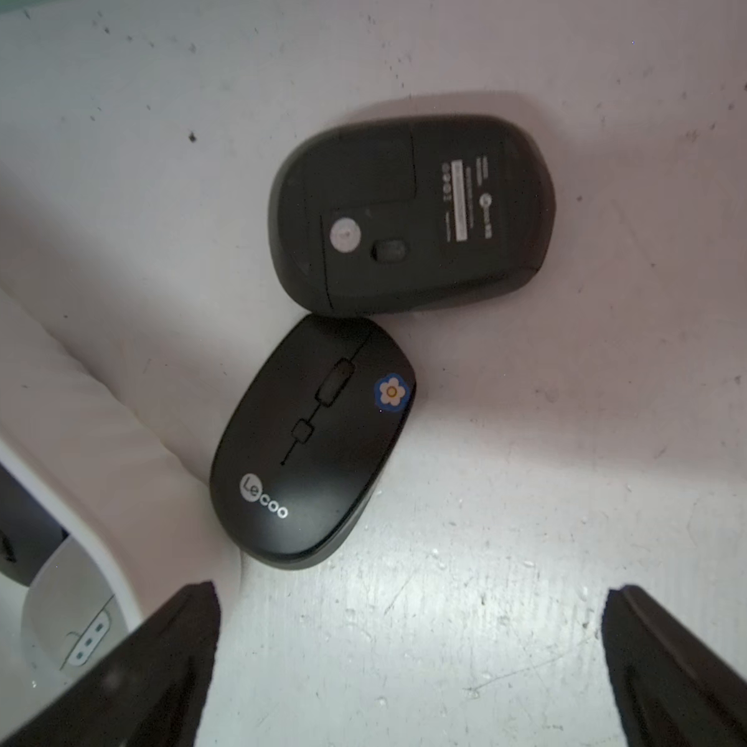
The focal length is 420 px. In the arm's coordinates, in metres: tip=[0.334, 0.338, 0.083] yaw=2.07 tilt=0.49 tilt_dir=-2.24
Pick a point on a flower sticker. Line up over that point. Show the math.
Flower sticker: at (391, 393)
Going straight down, the gripper lands at: (457, 507)
Error right in the picture ≈ -0.022 m
Error up in the picture ≈ 0.043 m
Picture right, in the arm's axes = (cos(yaw), sin(yaw)) = (cos(2.07), sin(2.07)) = (-0.479, 0.878)
Picture up, in the arm's axes = (-sin(yaw), cos(yaw)) = (-0.878, -0.479)
Move = error right × picture right + error up × picture up = -0.022 × (-0.479, 0.878) + 0.043 × (-0.878, -0.479) = (-0.027, -0.040) m
Target = tip + move = (0.334, 0.338) + (-0.027, -0.040) = (0.307, 0.298) m
Length of the move = √((-0.027)² + (-0.040)²) = 0.048 m
Already lined up (within 0.02 m)? 0.048 ≥ 0.02, so no
